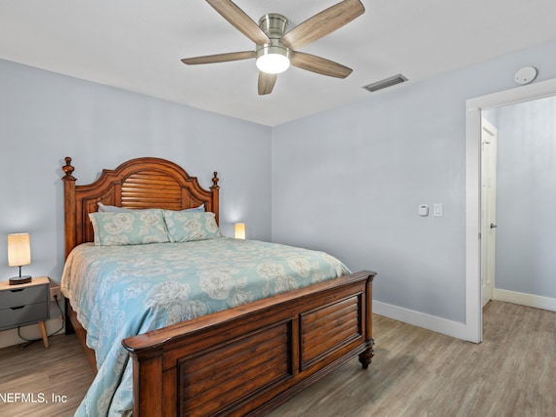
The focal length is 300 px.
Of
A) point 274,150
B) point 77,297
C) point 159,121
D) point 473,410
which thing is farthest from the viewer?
point 274,150

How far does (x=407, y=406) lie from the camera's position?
1863 millimetres

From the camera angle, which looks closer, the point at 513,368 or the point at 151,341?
the point at 151,341

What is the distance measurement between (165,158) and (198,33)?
1818 mm

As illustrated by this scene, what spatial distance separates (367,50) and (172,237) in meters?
2.52

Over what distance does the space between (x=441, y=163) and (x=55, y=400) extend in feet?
11.7

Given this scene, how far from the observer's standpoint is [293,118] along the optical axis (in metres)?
4.46

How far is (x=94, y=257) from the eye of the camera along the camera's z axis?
228cm

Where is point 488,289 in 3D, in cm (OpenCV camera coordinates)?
(255, 99, 377)

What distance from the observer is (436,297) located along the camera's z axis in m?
3.03

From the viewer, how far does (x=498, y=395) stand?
6.48ft

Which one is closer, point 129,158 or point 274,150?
point 129,158

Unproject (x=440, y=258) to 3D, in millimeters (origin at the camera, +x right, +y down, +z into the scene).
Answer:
(1579, 486, 3010)

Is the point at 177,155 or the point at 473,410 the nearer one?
the point at 473,410

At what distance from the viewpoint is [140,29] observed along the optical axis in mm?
2190

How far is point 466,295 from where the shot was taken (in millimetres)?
2810

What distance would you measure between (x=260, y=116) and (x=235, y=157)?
69 cm

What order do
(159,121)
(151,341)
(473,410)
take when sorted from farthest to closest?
(159,121) > (473,410) > (151,341)

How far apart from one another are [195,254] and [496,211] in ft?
12.5

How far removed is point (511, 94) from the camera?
2548 millimetres

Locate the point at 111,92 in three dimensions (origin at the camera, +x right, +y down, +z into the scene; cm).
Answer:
(-181, -127, 328)

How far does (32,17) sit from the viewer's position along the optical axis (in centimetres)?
205

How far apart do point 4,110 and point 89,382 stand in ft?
7.95
